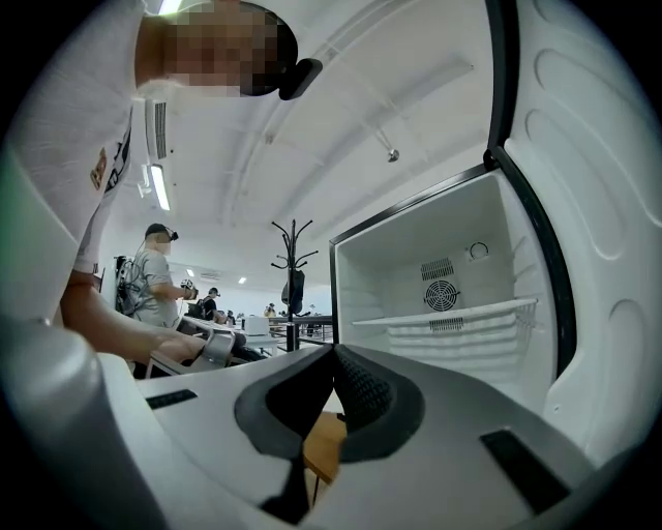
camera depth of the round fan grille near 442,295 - 15 in
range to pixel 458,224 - 11 in
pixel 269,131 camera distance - 72 in
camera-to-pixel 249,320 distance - 93 in
